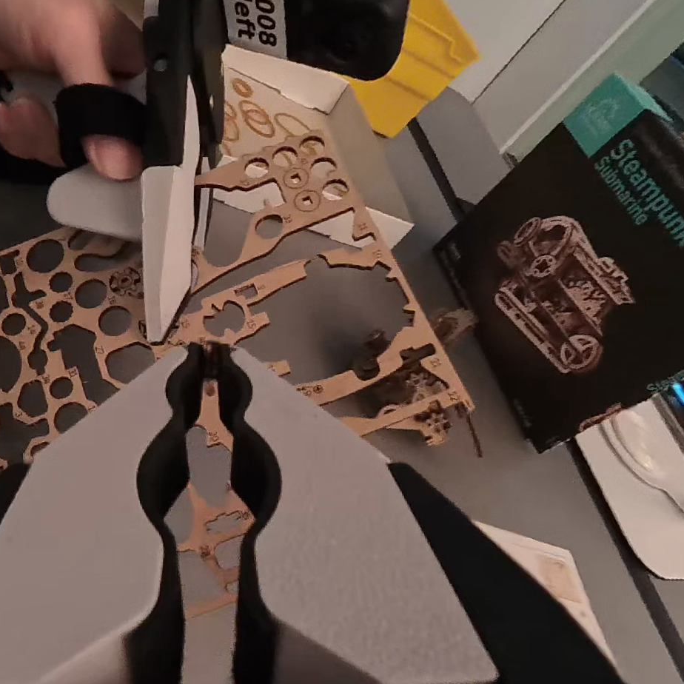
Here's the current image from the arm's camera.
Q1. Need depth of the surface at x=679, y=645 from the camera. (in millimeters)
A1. 427

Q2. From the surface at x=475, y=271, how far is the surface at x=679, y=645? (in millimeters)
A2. 294

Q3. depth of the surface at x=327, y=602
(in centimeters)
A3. 7.1

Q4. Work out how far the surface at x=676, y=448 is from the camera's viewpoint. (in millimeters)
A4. 603

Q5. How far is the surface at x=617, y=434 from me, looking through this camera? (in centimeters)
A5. 54.0

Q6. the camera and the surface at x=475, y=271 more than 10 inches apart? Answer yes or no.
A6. yes

